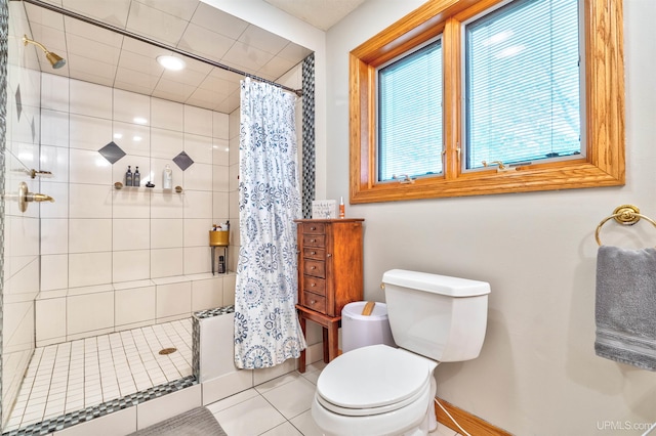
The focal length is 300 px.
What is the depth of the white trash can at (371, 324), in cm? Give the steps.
Edges: (340, 327), (390, 327)
Real size ~ 26.8 cm
Apparent size = 390 - 340 = 50 px
Depth = focal length * real size / apparent size = 300 * 26.8 / 50 = 160.8 cm
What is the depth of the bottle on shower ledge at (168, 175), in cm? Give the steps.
Edges: (167, 164), (167, 190)
Real size ~ 27.6 cm
Apparent size = 190 - 164 = 26 px
Depth = focal length * real size / apparent size = 300 * 27.6 / 26 = 318.5 cm
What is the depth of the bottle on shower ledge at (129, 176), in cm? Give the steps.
Edges: (128, 165), (128, 186)
Real size ~ 20.6 cm
Apparent size = 186 - 165 = 21 px
Depth = focal length * real size / apparent size = 300 * 20.6 / 21 = 294.3 cm
